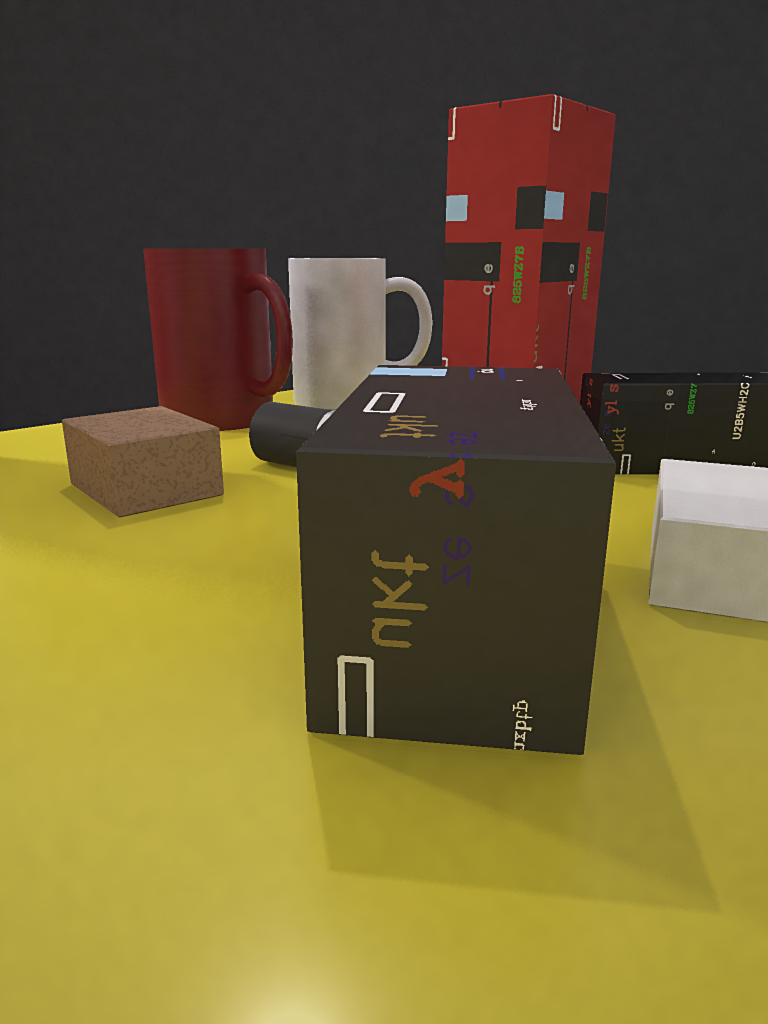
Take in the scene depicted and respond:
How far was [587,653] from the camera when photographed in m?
0.162

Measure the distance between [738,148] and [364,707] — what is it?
371.9 centimetres

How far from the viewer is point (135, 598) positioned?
248 mm

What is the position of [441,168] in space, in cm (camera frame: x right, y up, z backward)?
(23.2, 138.4, -296.4)

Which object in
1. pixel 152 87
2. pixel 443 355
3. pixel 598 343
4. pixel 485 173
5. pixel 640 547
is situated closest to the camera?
pixel 640 547

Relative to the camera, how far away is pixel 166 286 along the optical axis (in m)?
0.452

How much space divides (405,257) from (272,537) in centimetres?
295.3

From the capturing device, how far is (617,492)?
14.13 inches

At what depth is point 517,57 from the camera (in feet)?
9.454

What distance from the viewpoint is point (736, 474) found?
27.8 centimetres

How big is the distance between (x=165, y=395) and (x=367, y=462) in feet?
1.187

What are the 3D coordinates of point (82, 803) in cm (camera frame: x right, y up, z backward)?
(-6.4, -6.2, -15.6)

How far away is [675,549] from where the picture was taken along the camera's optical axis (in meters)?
0.235

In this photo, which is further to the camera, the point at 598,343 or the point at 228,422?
the point at 598,343

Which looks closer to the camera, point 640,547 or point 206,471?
point 640,547

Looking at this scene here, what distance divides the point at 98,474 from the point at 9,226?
9.604 ft

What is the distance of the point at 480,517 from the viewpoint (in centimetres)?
15.5
